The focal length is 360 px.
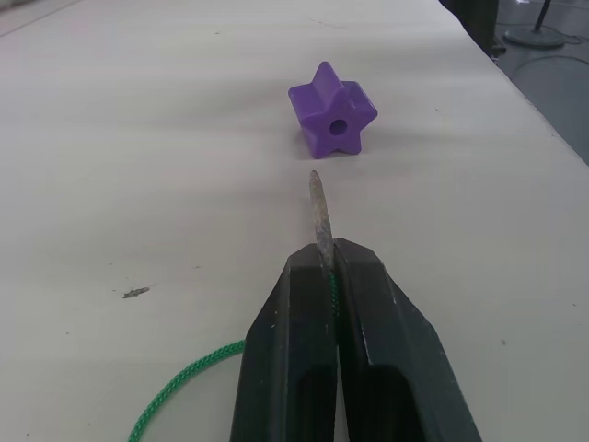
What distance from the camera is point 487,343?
9.6 cm

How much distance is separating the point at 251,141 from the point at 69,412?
12.8 centimetres

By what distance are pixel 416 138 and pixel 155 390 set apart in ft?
0.492

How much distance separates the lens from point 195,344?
9.7 cm

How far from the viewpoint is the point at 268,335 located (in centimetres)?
6.6

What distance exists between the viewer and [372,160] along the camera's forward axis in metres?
0.162

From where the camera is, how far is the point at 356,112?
0.146 m

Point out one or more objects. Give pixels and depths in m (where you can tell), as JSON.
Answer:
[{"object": "purple block", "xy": [331, 110], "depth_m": 0.144}, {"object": "lace", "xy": [185, 373]}]

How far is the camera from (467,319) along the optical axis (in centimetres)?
10.1

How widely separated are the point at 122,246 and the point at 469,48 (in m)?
0.277

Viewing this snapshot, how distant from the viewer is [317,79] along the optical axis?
0.523 feet

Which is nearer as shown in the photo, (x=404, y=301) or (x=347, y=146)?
(x=404, y=301)

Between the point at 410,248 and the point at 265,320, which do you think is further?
the point at 410,248

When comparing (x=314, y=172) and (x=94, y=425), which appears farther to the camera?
(x=314, y=172)

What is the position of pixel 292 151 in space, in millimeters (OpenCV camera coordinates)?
(-1, -32, 168)

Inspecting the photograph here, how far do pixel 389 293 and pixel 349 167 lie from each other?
95mm

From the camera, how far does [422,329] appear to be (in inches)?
2.60

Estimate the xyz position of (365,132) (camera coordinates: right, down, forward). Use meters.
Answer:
(0.035, -0.043, 0.178)
